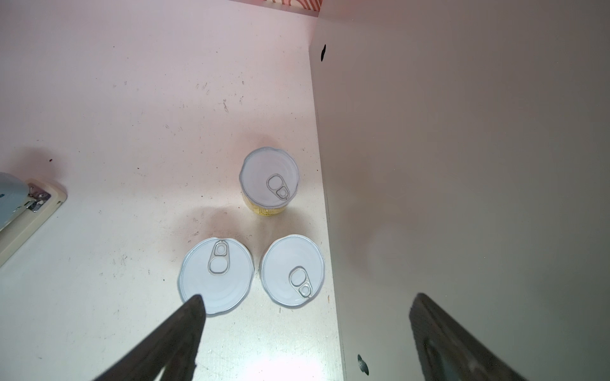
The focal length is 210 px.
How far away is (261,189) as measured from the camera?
0.257 metres

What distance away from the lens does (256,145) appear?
333mm

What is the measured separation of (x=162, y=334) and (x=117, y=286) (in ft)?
0.844

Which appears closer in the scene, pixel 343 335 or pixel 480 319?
pixel 480 319

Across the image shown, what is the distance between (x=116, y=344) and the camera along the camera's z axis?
0.236m

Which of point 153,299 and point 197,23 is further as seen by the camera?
point 197,23

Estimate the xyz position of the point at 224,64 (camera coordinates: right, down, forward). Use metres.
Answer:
(-0.137, -0.191, 0.355)

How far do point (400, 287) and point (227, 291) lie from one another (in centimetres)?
16.9

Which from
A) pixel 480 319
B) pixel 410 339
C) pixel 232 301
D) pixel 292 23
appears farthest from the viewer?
pixel 292 23

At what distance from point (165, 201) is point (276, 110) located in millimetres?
209

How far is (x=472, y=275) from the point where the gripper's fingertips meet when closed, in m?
0.093

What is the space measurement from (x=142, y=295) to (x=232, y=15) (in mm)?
434

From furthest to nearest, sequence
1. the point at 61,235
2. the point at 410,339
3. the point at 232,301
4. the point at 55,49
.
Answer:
the point at 55,49
the point at 61,235
the point at 232,301
the point at 410,339

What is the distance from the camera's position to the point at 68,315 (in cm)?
23.3

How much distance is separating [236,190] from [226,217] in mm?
38

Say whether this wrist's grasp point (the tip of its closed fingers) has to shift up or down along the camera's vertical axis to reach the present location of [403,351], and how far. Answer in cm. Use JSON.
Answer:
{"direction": "down", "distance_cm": 7.2}

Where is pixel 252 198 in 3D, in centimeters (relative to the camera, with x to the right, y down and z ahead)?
(-6.5, 1.2, 25.3)

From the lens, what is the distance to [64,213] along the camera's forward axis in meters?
0.254

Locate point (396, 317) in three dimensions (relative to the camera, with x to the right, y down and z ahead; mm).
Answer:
(74, 101, 177)

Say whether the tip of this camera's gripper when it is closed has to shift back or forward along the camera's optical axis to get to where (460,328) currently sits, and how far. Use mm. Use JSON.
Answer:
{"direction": "back", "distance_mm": 21}

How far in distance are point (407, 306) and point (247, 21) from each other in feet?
1.540

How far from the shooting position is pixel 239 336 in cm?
26.6

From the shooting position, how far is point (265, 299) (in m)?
0.283

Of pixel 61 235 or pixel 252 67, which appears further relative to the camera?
pixel 252 67

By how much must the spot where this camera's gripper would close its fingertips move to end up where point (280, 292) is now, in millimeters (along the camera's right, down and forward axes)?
(-29, 58, 140)

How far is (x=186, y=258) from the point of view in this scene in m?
0.220

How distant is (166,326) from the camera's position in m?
0.073
